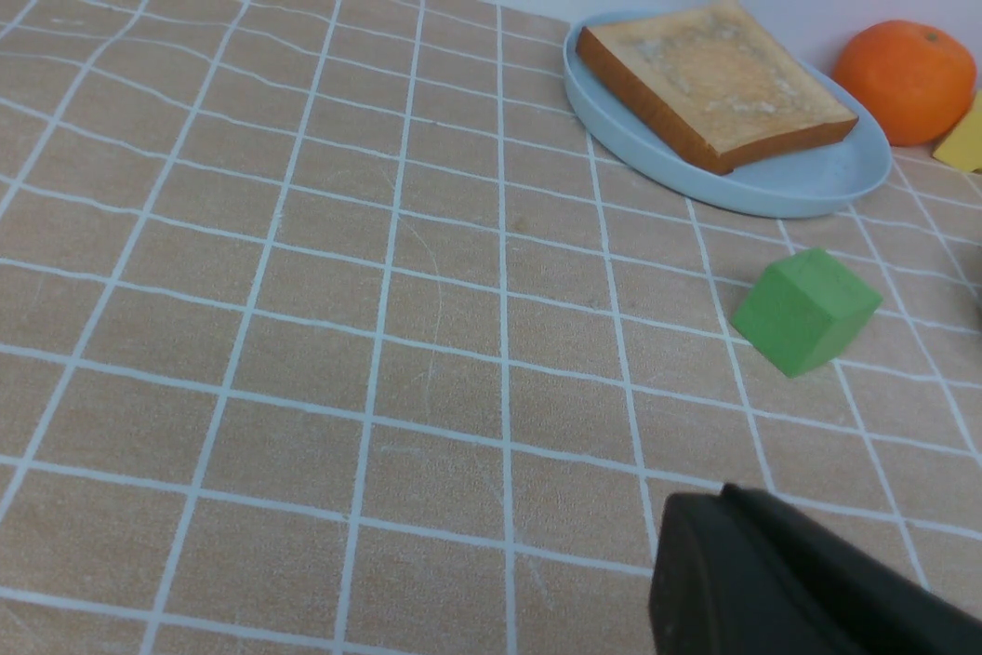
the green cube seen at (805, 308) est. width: 4.6cm.
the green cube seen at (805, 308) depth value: 32.4cm.
